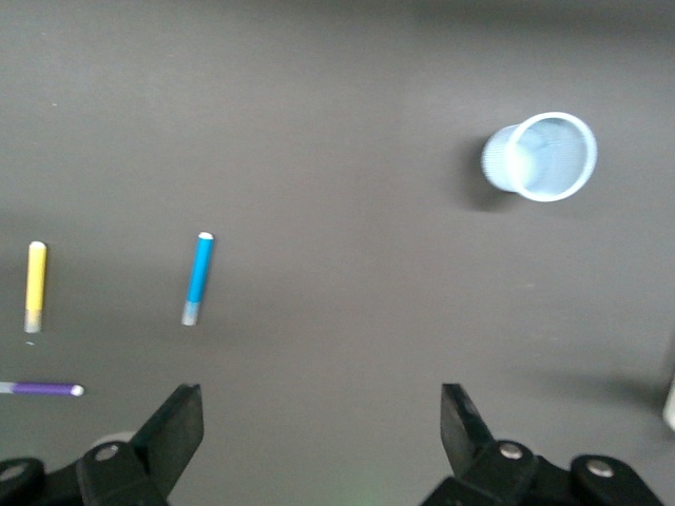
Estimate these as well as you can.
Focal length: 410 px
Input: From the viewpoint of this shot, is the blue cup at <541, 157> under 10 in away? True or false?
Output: false
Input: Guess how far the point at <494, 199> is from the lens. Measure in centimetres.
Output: 52.0 cm
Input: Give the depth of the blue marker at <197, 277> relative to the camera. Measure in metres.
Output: 0.551 m
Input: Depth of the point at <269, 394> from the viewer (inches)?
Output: 23.3 in
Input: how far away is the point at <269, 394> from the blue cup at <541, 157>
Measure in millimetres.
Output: 485 mm
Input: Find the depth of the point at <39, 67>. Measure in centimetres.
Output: 50.5 cm
